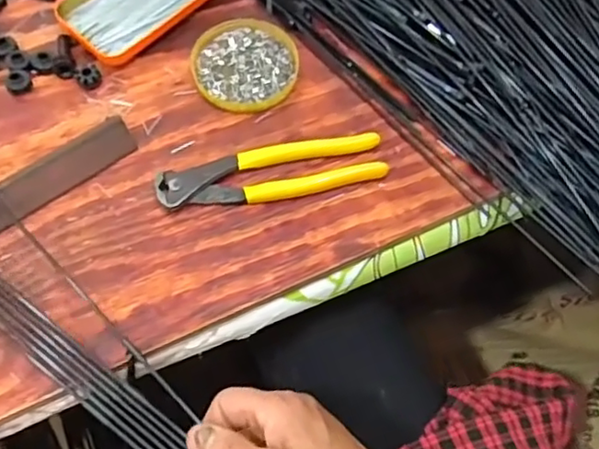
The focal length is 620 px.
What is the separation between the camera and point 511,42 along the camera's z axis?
0.488 metres

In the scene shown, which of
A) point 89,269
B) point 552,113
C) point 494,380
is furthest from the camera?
point 494,380

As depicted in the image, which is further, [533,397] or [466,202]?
[533,397]

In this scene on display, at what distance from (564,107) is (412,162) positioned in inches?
4.89

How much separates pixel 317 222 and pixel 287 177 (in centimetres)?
4.4

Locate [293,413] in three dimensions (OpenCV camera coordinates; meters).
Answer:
(-0.003, 0.108, 0.354)

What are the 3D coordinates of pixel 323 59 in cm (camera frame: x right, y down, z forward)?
(2.0, -13.6, 51.0)

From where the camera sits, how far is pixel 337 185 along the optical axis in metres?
0.455

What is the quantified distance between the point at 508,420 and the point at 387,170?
0.702 ft

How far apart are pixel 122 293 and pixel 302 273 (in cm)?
12.1

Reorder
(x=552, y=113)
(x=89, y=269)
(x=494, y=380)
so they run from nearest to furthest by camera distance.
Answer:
1. (x=89, y=269)
2. (x=552, y=113)
3. (x=494, y=380)

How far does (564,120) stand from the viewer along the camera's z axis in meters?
0.470

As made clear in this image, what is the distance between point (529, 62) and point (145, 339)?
1.159 ft

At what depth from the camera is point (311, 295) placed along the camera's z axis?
1.462 feet

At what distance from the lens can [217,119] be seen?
18.92 inches

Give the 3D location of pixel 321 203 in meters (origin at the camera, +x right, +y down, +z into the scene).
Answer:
(0.016, -0.015, 0.449)

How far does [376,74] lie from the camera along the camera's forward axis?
1.654 feet

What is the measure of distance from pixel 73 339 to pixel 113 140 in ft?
0.484

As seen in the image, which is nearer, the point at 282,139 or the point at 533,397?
the point at 282,139

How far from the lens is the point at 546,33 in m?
0.496

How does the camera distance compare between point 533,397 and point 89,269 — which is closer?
point 89,269

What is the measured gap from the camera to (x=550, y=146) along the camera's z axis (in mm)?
462

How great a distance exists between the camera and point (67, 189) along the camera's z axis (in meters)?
0.442
